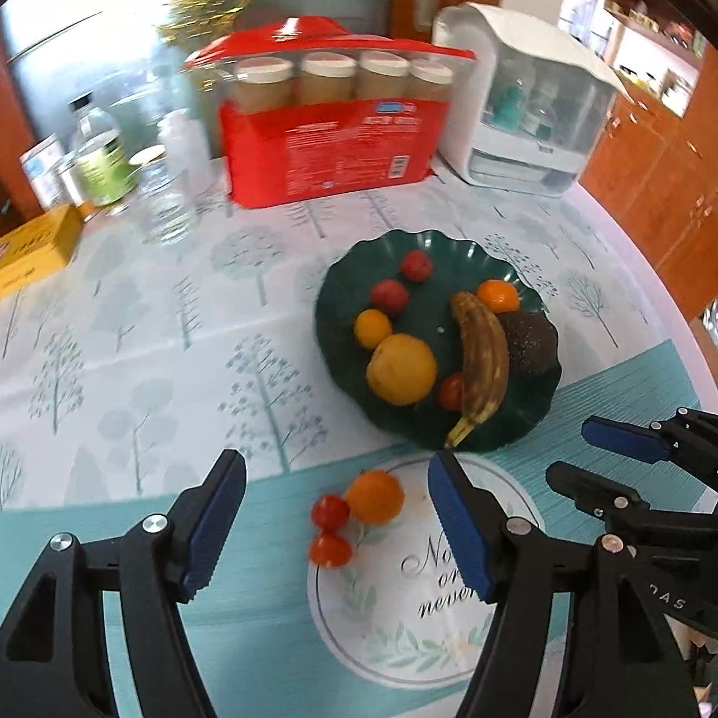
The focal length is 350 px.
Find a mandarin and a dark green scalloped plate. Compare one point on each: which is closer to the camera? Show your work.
Mandarin: at (375, 497), depth ≈ 22.2 cm
Dark green scalloped plate: at (503, 438), depth ≈ 25.1 cm
Comparison: 22.2 < 25.1
Answer: mandarin
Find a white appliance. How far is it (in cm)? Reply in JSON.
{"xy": [520, 102], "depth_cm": 35.5}
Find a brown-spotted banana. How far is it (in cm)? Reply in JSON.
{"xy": [486, 354], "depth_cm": 23.2}
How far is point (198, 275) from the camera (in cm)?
34.5
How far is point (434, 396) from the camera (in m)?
0.284
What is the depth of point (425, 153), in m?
0.387
